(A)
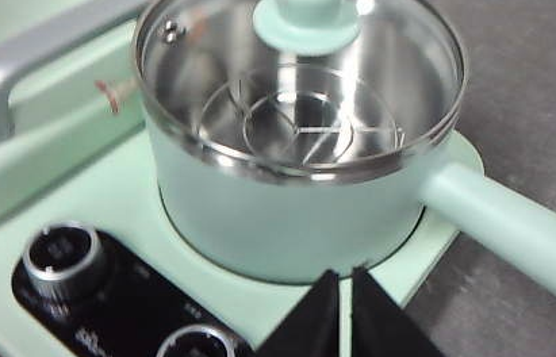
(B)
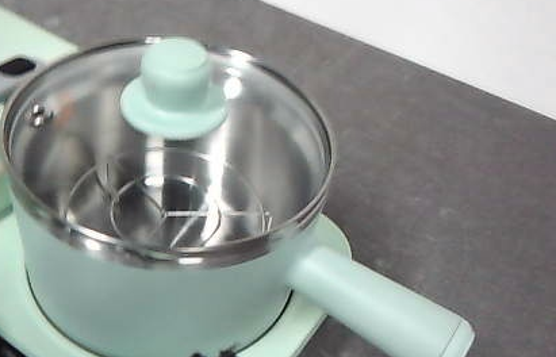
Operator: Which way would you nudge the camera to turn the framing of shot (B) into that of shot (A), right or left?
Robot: left
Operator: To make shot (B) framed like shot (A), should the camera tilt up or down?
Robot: down
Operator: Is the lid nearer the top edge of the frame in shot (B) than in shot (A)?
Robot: no
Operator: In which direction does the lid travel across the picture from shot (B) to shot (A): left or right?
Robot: right
